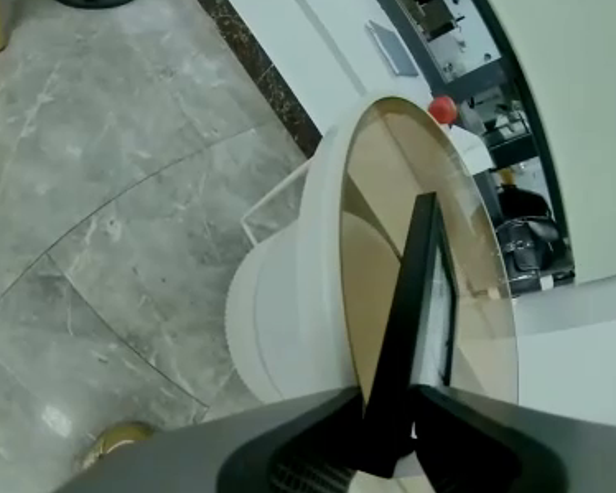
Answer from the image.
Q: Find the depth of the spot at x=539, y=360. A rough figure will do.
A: Roughly 71 cm.
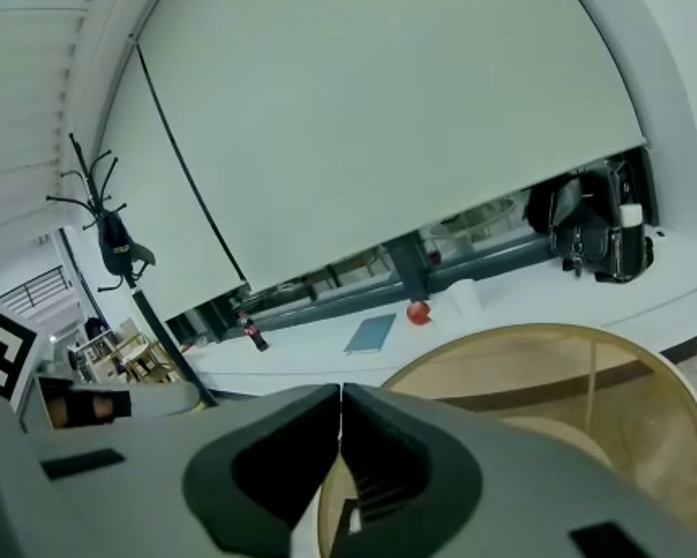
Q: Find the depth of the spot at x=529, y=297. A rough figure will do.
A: Roughly 63 cm.
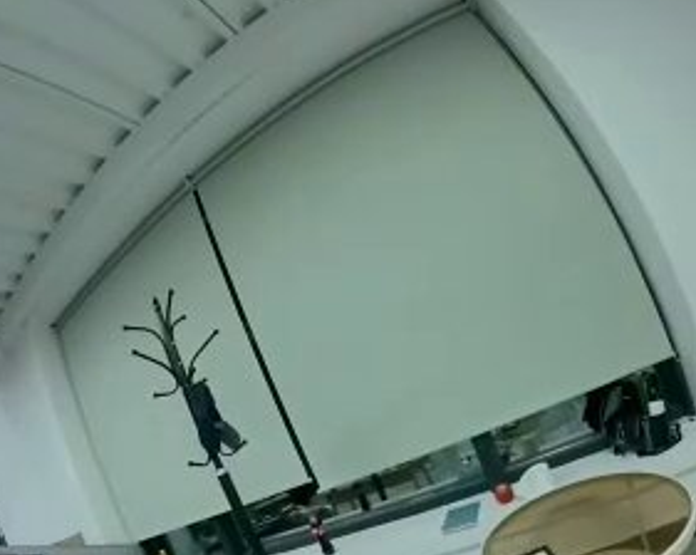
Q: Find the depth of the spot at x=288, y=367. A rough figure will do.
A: Roughly 179 cm.
